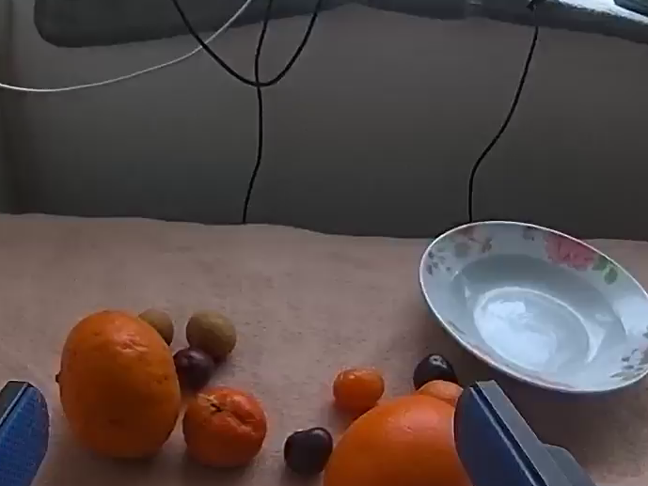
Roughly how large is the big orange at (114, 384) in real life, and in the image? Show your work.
Actual size: about 5.6 cm
Opposite edges: (58, 384), (179, 384)
Size in the image = 179 - 58 = 121 px
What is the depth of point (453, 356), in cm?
34.0
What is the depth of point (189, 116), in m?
0.56
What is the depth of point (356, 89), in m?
0.54
